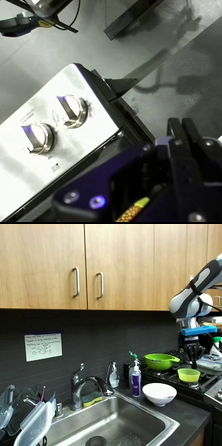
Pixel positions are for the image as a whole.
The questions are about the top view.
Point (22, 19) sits 472 millimetres from the camera.
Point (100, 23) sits 1318 millimetres from the camera.
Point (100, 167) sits 103 millimetres from the camera.
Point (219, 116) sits 364 millimetres from the camera.
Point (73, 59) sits 1391 millimetres from the camera.
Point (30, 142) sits 344 millimetres from the camera.
